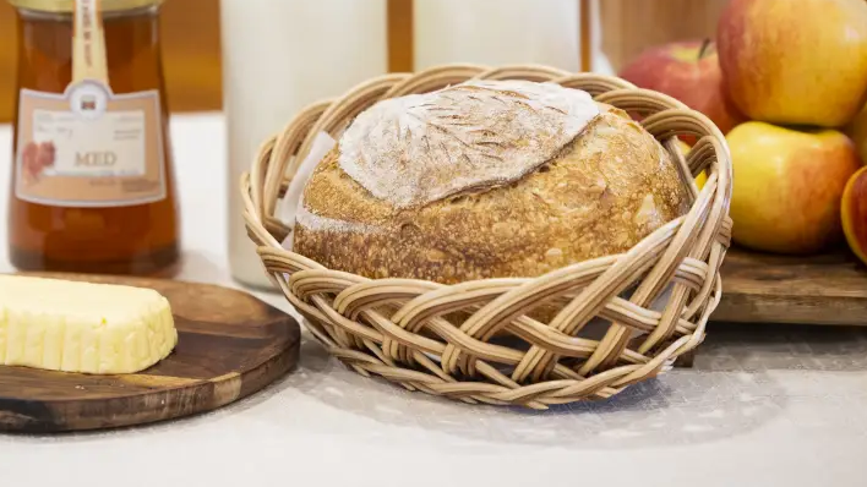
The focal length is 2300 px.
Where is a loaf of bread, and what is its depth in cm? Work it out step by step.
Location: (484, 184)
Edge pixels: (300, 202), (671, 165)
Span in the image = sqrt((671 - 300)**2 + (202 - 165)**2) = 373 px
Actual span ~ 16.9 cm
Distance from the camera = focal length * actual span / span in the image = 2300 * 16.9 / 373 = 104.2 cm
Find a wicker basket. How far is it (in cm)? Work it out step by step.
Location: (502, 312)
Edge pixels: (267, 268), (719, 275)
Span in the image = sqrt((719 - 267)**2 + (275 - 268)**2) = 452 px
Actual span ~ 19.9 cm
Distance from the camera = focal length * actual span / span in the image = 2300 * 19.9 / 452 = 101.3 cm
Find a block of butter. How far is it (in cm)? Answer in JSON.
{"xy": [33, 323], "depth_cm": 104.2}
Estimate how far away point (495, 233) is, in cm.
101.9
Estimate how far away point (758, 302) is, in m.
1.089
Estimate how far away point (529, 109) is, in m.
1.063
